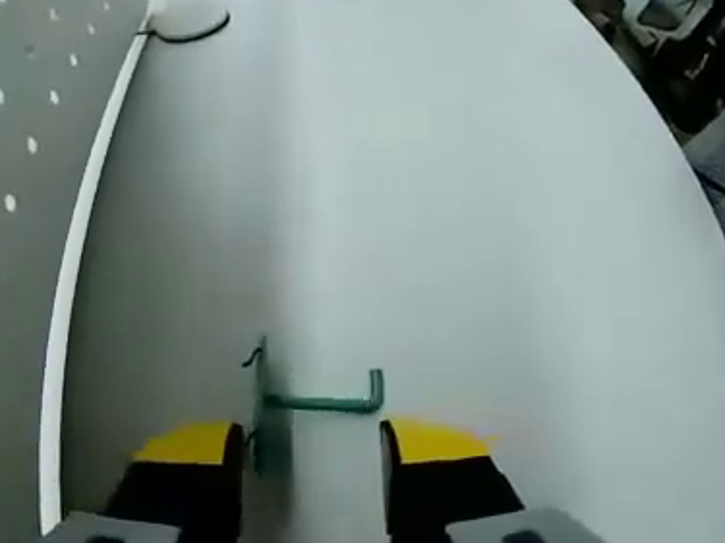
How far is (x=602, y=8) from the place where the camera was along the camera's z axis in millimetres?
1403

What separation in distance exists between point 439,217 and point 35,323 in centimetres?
16.0

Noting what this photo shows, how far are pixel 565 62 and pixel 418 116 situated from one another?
13.8 cm

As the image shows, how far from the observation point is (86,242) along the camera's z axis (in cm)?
14.4

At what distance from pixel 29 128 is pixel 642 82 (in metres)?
1.995

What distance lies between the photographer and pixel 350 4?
0.762ft

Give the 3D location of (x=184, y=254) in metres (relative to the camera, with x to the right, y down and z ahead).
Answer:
(-0.068, -0.006, 0.148)

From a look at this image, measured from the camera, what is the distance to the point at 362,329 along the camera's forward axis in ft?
0.470

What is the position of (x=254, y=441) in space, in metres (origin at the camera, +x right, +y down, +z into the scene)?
(-0.034, 0.057, 0.123)

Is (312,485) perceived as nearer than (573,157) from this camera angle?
Yes

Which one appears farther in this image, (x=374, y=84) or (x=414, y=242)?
(x=374, y=84)

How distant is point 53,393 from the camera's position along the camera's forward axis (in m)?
0.114

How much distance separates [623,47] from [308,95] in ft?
6.525

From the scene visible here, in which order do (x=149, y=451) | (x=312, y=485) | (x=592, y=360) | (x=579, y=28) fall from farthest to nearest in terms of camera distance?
(x=579, y=28), (x=592, y=360), (x=312, y=485), (x=149, y=451)

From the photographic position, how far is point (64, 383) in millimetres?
120

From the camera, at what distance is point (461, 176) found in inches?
6.91

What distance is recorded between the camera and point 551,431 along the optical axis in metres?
0.133

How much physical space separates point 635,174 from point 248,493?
0.240m

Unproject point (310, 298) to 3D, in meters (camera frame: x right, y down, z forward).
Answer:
(-0.019, 0.010, 0.146)

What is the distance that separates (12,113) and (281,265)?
0.114 meters

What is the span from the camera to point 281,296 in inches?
5.72

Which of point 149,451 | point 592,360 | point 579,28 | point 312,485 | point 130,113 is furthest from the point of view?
point 579,28

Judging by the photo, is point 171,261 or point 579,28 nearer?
point 171,261
